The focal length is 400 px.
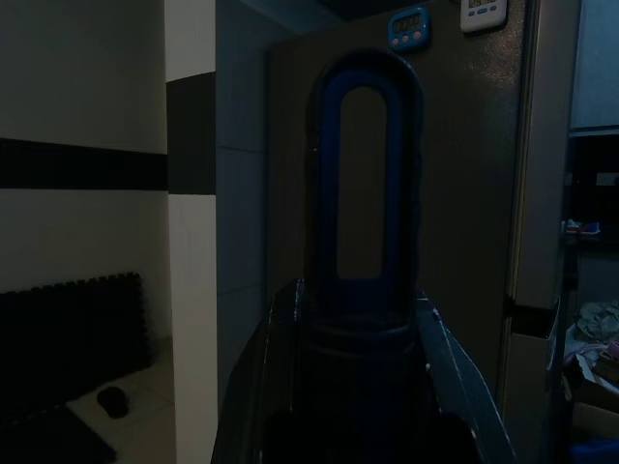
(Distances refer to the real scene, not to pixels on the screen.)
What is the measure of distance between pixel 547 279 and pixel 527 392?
0.166m

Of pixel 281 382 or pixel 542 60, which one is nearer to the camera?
pixel 281 382

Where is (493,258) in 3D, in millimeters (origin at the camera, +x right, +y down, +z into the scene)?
(254, 33, 547)

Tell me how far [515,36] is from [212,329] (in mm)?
679

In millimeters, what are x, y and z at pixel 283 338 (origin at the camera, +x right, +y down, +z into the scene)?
(-5, 19, 73)

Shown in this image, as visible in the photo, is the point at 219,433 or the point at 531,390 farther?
the point at 531,390

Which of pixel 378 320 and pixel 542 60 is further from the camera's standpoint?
pixel 542 60

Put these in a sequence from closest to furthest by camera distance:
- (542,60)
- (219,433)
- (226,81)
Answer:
(219,433) < (542,60) < (226,81)

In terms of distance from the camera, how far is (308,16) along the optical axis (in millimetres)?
879

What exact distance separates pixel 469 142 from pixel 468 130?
0.016m

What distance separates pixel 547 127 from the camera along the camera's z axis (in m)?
0.493

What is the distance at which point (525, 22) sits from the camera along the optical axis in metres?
0.492

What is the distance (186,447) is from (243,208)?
530 mm

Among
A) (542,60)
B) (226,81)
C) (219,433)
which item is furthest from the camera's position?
(226,81)

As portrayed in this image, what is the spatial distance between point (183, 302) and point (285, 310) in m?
0.779

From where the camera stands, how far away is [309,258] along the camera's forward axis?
7.5 cm

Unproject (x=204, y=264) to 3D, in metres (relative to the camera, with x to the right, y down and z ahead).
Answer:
(-0.208, 0.057, 0.758)

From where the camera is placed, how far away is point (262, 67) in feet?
2.560

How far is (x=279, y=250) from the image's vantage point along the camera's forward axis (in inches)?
31.69

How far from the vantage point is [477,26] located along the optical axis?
1.689 ft

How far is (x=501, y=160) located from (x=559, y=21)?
176 mm

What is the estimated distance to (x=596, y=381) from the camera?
131.8 cm

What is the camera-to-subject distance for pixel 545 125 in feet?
1.622
